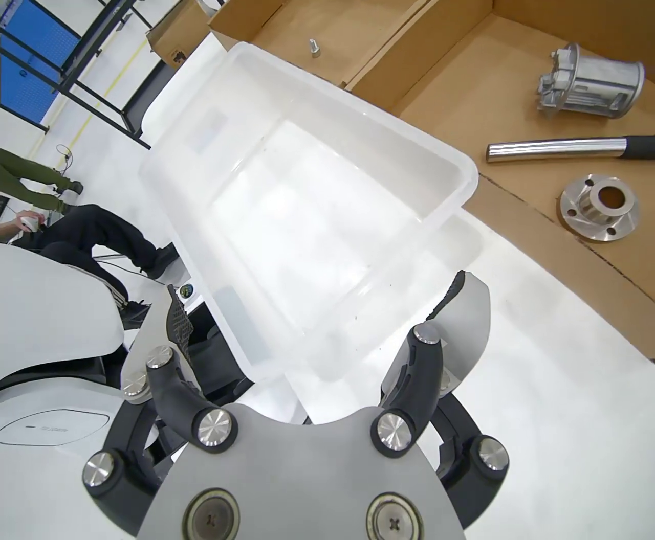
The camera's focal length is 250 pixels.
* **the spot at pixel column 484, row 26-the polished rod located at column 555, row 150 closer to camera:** the polished rod located at column 555, row 150
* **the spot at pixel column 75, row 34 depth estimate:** 101.4 in
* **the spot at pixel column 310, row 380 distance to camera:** 9.6 in
